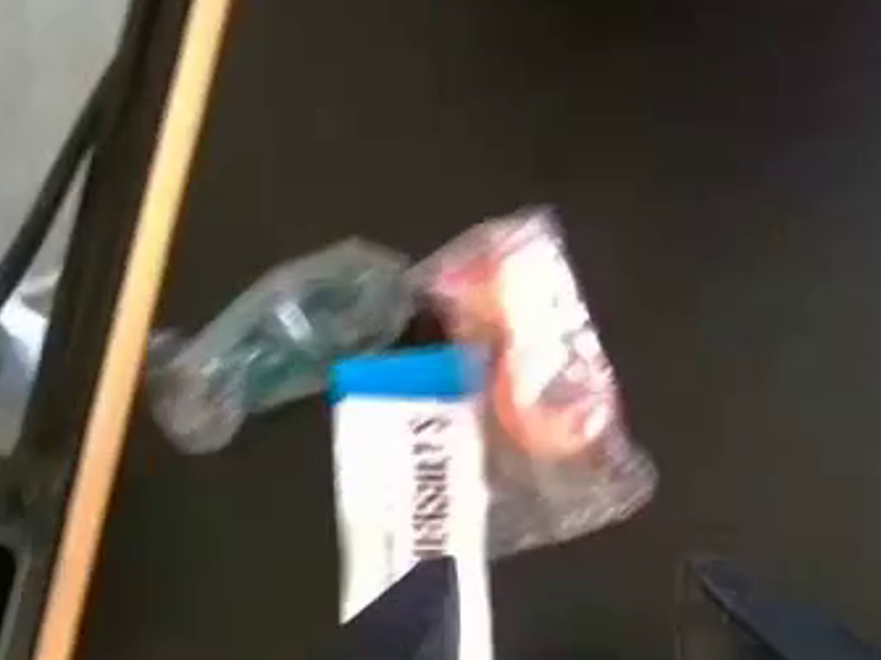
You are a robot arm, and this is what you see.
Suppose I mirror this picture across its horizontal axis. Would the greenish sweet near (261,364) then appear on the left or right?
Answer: left
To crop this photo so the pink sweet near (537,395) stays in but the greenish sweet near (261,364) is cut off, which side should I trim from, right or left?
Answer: left
